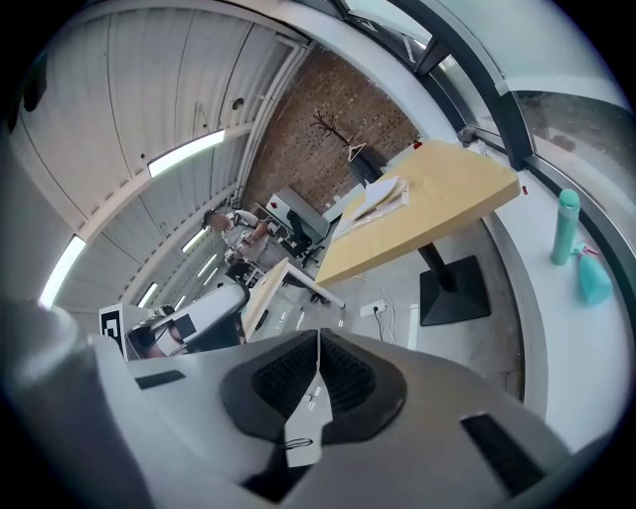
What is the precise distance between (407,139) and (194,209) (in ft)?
15.108

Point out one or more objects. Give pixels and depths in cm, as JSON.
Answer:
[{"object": "table", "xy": [437, 200], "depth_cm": 28.3}, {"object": "bag", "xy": [383, 200], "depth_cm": 46.0}]

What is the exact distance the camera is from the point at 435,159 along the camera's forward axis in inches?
15.08

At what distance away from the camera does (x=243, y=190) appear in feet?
13.002

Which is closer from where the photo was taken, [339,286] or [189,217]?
[339,286]

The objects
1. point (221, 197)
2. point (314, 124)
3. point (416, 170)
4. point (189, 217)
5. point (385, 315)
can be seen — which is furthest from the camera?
point (221, 197)

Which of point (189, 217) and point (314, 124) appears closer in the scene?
point (314, 124)

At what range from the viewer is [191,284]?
4.368 metres

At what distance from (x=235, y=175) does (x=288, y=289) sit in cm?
347.2

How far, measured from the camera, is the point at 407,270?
3.647ft

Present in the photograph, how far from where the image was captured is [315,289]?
136.6cm

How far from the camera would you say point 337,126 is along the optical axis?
2106 millimetres

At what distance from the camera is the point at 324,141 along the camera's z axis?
2.398 metres

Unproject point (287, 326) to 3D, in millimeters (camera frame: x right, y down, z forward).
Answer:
(-473, 1075, 2116)

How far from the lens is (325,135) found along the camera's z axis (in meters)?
2.306

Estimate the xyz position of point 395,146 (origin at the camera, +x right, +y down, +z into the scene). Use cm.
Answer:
(125.4, -179.8, 200.9)

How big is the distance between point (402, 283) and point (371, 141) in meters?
2.387

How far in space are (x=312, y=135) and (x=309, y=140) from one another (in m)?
0.115
